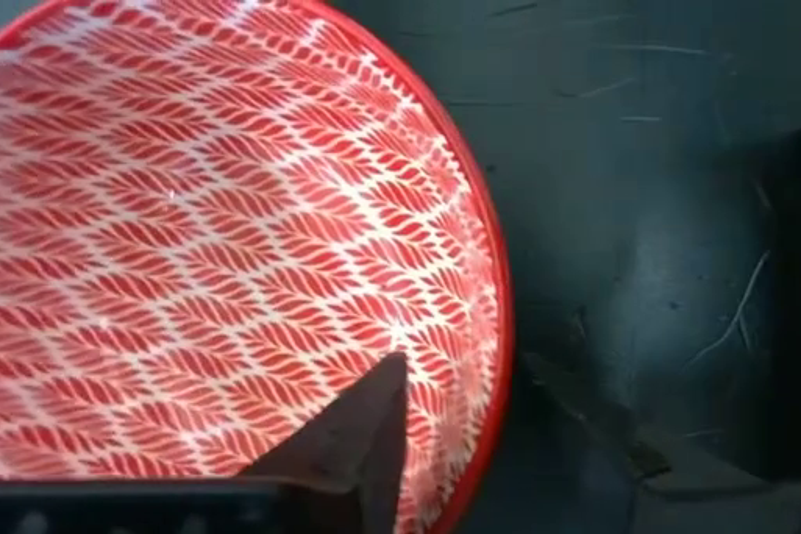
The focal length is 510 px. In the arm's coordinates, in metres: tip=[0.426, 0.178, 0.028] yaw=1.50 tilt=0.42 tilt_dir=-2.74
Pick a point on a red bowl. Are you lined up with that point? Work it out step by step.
Red bowl: pixel (205, 228)
Where the gripper would land: (476, 357)
Offset right in the picture ~ -0.064 m
Offset up in the picture ~ 0.034 m
Picture right, in the arm's axes = (cos(yaw), sin(yaw)) = (cos(1.50), sin(1.50)) = (0.071, 0.997)
Picture up, in the arm's axes = (-sin(yaw), cos(yaw)) = (-0.997, 0.071)
Move = offset right * picture right + offset up * picture up = -0.064 * (0.071, 0.997) + 0.034 * (-0.997, 0.071) = (-0.038, -0.061) m
Target = tip + move = (0.426, 0.178) + (-0.038, -0.061) = (0.388, 0.117) m
Distance to move = sqrt((-0.038)**2 + (-0.061)**2) = 0.072 m
Lined up (within 0.02 m)? 0.072 >= 0.02, so no
